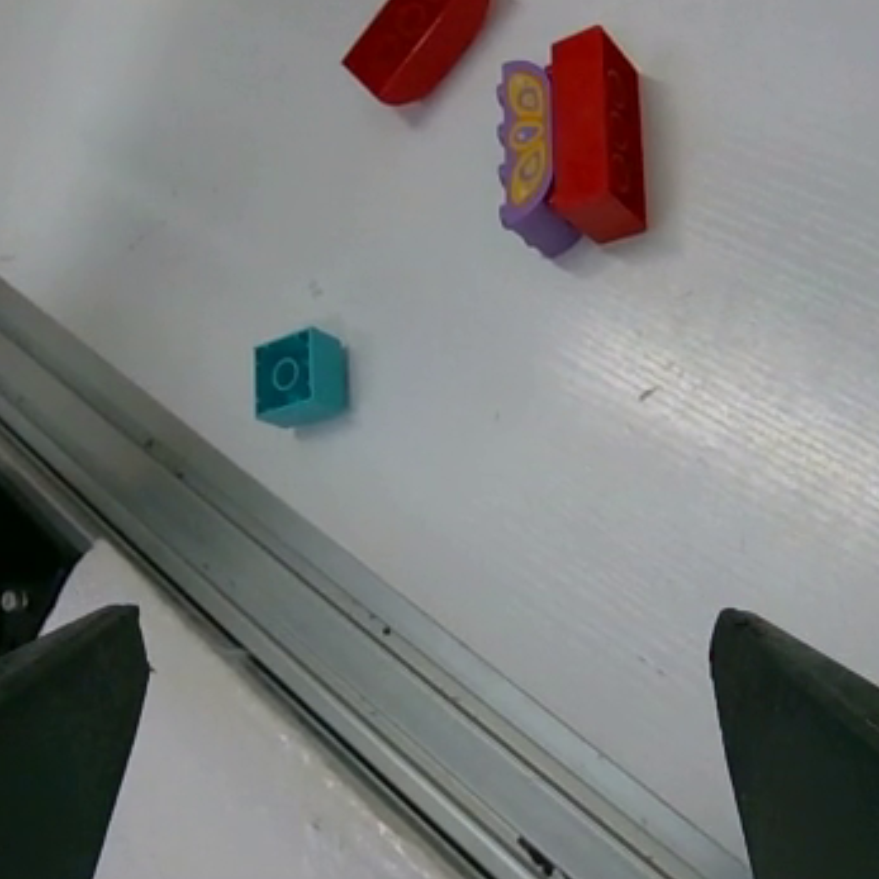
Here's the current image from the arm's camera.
Prompt: Turn the picture a quarter turn clockwise: would the purple lego seen at (528, 92) be below or above the small teal brick seen at (302, 391)?
Response: Below

Prompt: If you packed items into a bag while scanning the picture left to right, would the purple lego seen at (528, 92) go in after the small teal brick seen at (302, 391)?
Response: Yes

